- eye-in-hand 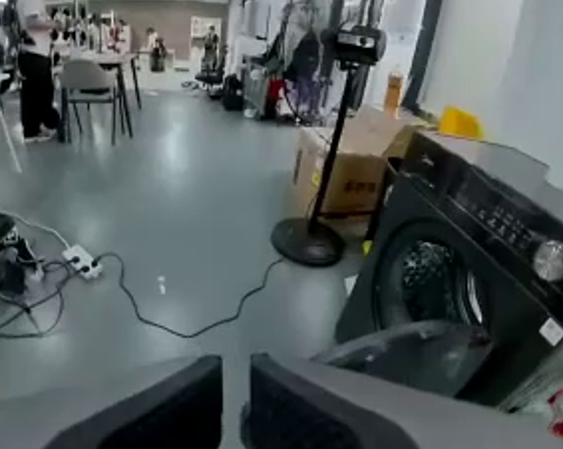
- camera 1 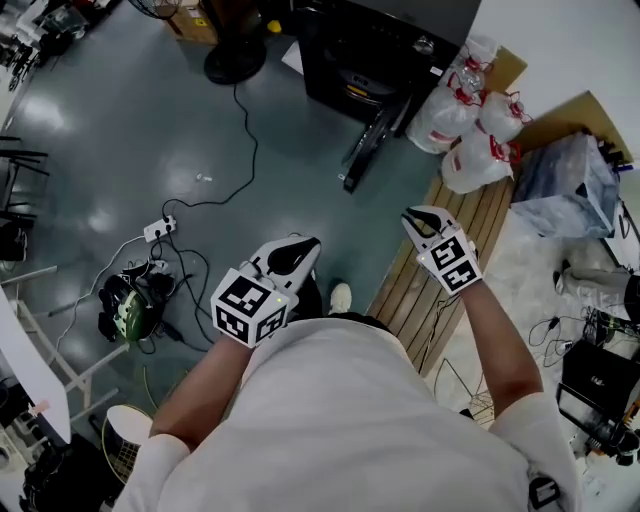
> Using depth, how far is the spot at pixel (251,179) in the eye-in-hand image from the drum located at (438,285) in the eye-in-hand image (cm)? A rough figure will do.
Close to 165 centimetres.
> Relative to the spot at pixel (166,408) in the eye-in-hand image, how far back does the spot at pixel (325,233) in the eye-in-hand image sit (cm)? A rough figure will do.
Looks like 168 centimetres.
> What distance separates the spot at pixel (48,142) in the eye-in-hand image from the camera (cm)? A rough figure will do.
Approximately 227 centimetres.
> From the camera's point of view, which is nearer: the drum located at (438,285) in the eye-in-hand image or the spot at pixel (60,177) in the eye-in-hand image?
The drum located at (438,285) in the eye-in-hand image is closest.
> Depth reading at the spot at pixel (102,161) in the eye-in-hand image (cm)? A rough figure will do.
About 210 centimetres from the camera.
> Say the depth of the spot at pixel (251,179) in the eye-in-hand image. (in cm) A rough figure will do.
About 228 centimetres.
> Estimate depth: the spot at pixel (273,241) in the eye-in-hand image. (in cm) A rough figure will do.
Approximately 164 centimetres.
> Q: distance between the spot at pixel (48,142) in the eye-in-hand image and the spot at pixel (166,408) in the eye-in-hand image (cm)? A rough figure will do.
About 318 centimetres apart.
